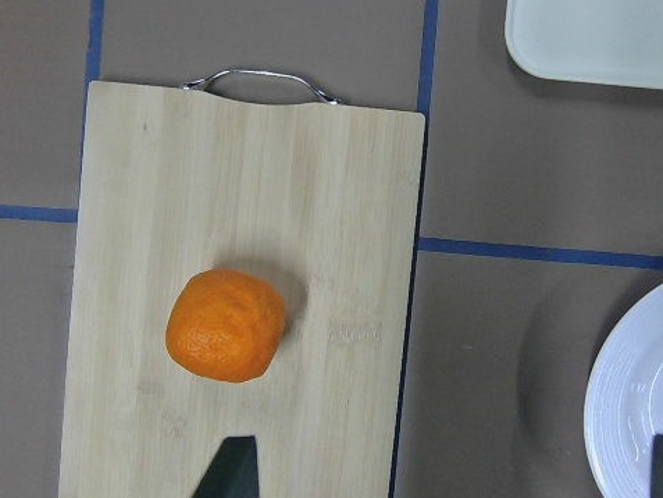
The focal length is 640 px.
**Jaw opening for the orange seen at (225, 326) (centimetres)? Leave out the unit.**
7.2

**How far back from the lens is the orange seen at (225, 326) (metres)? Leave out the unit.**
0.406

